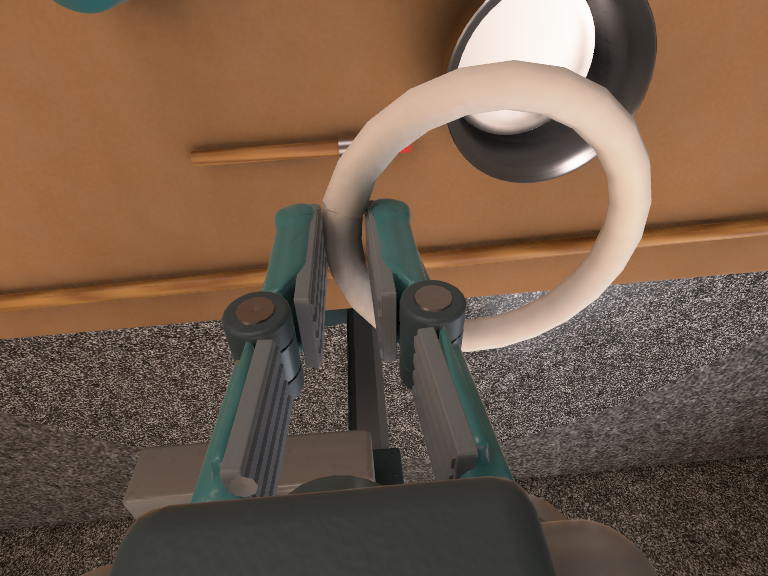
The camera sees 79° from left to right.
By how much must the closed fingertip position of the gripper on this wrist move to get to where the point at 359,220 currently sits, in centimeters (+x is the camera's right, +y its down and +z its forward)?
(0.4, -1.3, 0.1)

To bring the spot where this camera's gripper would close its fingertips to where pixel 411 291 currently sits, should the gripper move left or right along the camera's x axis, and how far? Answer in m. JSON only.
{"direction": "right", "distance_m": 0.017}

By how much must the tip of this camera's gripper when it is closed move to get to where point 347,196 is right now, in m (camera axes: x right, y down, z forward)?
(0.001, -0.018, -0.007)

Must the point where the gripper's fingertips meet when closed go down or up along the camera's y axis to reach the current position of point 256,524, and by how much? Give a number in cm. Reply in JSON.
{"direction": "down", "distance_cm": 2.4}

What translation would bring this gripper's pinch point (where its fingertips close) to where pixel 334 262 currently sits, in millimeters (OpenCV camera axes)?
(-4, -1, 8)

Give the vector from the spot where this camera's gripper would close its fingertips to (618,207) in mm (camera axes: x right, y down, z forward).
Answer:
(82, -17, 4)

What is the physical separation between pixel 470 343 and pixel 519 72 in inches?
3.66

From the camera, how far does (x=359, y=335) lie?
1.162 m

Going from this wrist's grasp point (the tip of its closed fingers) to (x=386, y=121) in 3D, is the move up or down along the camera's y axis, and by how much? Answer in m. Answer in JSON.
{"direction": "up", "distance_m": 0.035}

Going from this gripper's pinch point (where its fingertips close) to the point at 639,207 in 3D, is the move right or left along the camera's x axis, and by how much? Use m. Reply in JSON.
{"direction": "right", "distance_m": 0.086}

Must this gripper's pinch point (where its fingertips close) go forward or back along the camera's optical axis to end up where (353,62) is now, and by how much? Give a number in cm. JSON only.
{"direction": "forward", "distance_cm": 31.5}

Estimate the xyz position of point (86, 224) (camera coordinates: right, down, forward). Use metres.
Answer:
(-0.346, -0.074, 0.541)

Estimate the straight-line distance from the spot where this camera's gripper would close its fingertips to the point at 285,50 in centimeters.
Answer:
38.3

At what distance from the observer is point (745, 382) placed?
216.8 centimetres

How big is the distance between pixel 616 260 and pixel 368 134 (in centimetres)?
9.0

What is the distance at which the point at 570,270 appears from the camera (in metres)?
0.638

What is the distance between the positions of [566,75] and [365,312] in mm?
90

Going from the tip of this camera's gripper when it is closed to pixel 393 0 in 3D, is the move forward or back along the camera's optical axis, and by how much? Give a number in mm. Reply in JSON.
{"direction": "forward", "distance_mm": 285}

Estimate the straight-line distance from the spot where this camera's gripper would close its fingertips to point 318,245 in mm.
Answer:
13

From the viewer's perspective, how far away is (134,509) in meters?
0.648
